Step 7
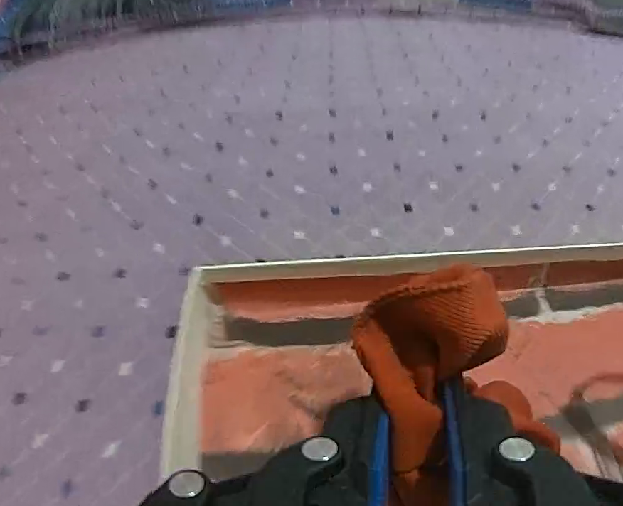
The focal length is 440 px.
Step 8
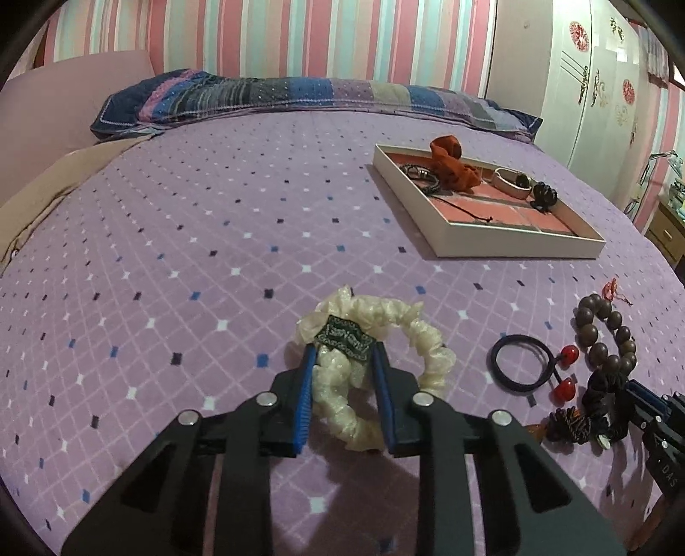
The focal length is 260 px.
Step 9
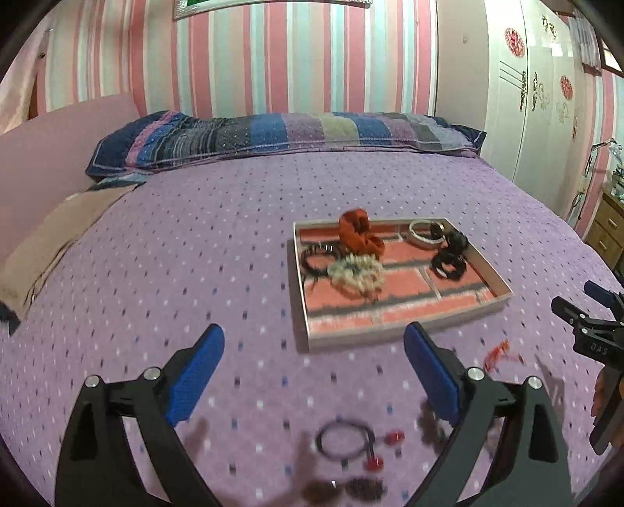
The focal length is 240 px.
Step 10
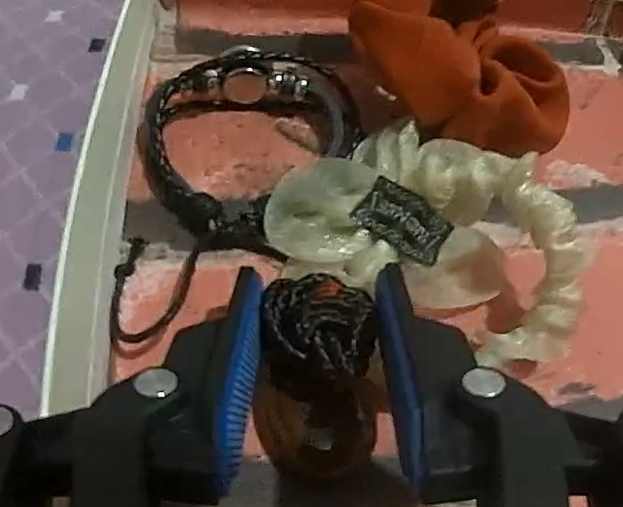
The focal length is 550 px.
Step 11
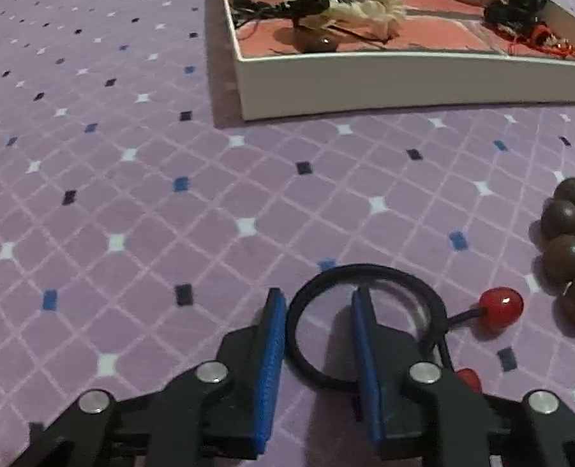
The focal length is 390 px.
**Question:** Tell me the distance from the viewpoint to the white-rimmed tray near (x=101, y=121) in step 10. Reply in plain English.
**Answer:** The white-rimmed tray near (x=101, y=121) in step 10 appears at a camera distance of 13.8 centimetres.

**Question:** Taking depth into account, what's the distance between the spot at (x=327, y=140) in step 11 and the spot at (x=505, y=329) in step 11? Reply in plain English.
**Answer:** The direct distance between the spot at (x=327, y=140) in step 11 and the spot at (x=505, y=329) in step 11 works out to 11.4 centimetres.

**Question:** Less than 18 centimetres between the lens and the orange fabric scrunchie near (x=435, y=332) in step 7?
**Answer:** yes

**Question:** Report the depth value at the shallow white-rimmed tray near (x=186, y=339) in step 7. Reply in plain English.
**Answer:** The shallow white-rimmed tray near (x=186, y=339) in step 7 sits 20.9 centimetres from the camera.

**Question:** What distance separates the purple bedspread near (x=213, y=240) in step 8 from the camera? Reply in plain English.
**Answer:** The camera is separated from the purple bedspread near (x=213, y=240) in step 8 by 21.3 centimetres.

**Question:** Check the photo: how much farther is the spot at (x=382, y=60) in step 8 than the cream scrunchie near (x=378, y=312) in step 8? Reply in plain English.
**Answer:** Along the optical axis, the spot at (x=382, y=60) in step 8 is offset behind the cream scrunchie near (x=378, y=312) in step 8 by 107.1 centimetres.

